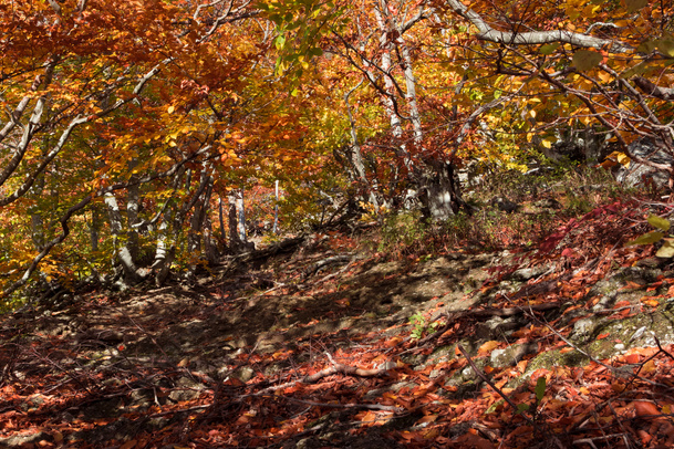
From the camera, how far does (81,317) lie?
973cm

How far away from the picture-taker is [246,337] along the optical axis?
7.47m

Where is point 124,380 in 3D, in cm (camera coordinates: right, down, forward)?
(-234, 172, 588)

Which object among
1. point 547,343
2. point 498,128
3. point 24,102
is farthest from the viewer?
point 498,128

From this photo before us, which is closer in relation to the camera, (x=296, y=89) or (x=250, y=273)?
(x=296, y=89)

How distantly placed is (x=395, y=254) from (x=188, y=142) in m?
4.34

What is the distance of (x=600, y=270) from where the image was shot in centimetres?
549

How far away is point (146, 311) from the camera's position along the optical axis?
10.1 m

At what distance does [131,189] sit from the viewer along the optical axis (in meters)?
11.8

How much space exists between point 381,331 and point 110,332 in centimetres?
439

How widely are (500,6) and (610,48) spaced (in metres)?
2.24

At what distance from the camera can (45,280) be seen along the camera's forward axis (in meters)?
12.1

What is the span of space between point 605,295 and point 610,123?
1.70 meters

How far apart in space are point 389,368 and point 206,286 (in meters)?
7.10

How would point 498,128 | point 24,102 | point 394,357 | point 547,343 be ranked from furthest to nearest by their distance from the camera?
1. point 498,128
2. point 24,102
3. point 394,357
4. point 547,343

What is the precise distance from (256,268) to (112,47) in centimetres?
662

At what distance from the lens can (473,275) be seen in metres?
7.36

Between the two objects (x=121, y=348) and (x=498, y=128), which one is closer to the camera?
(x=121, y=348)

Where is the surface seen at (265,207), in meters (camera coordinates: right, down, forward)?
(-3.46, -0.82, 25.72)

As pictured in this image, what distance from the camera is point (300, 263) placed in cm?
1200

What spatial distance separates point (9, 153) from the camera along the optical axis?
12.0m

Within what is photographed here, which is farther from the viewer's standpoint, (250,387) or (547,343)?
(250,387)

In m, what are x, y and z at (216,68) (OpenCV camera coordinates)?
(-1.97, -2.56, 8.60)
